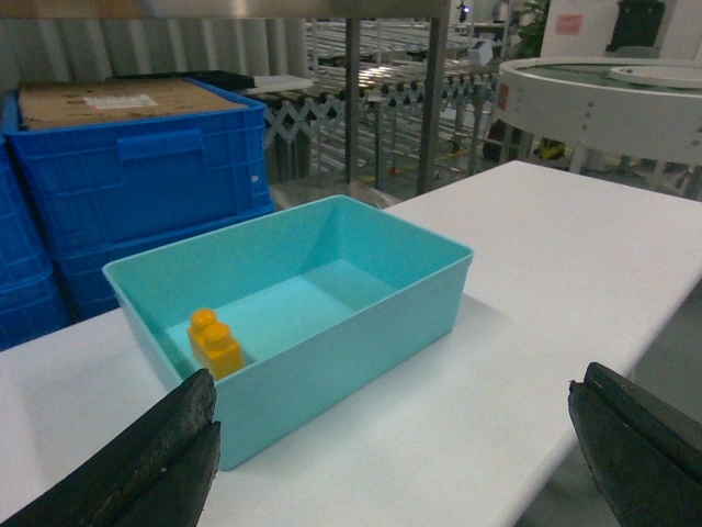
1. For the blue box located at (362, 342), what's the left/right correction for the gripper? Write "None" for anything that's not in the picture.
left 5 mm
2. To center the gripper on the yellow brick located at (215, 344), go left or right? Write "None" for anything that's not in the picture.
left
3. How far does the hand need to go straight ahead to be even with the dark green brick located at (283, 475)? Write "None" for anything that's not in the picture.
None
